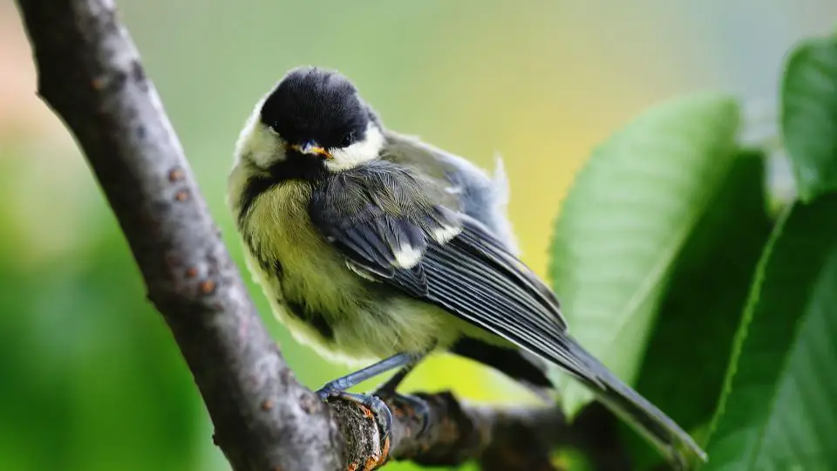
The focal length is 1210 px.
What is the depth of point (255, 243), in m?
0.254
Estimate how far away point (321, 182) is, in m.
0.257
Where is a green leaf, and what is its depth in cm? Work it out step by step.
Pixel: (636, 225)
Endpoints: (566, 411), (699, 94)
Size in pixels = sqrt((699 - 566)^2 + (411 - 94)^2) = 344 px
Real size: about 7.0 cm
Distance = focal length * real size / size in pixels = 1210 * 7.0 / 344 = 24.6 cm
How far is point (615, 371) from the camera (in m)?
0.242
